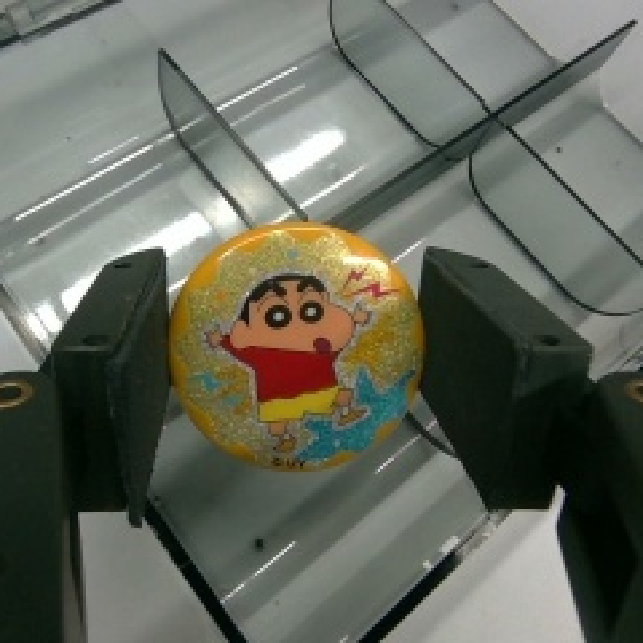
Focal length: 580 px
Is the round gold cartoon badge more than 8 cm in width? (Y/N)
N
